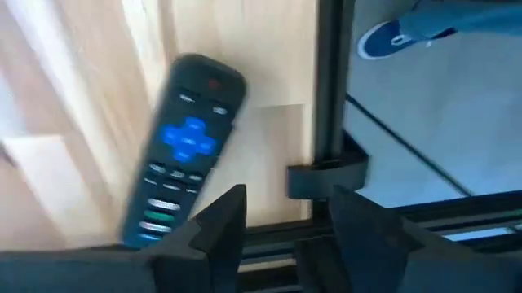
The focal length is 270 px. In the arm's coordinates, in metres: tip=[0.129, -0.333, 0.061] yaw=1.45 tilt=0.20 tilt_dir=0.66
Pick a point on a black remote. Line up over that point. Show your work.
Black remote: pixel (183, 150)
Where the gripper would land: (264, 132)
Error right in the image: about -0.046 m
Error up in the image: about 0.005 m, after correcting for the viewing angle (in raw pixels, the point is below the landing spot)
Image right, in the arm's axes = (cos(yaw), sin(yaw)) = (cos(1.45), sin(1.45)) = (0.121, 0.993)
Image up, in the arm's axes = (-sin(yaw), cos(yaw)) = (-0.993, 0.121)
Move = error right * image right + error up * image up = -0.046 * (0.121, 0.993) + 0.005 * (-0.993, 0.121) = (-0.011, -0.045) m
New position = tip + move = (0.129, -0.333) + (-0.011, -0.045) = (0.118, -0.378) m
Distance to move = sqrt((-0.011)^2 + (-0.045)^2) = 0.046 m
Already lined up (within 0.02 m)? 0.046 >= 0.02, so no
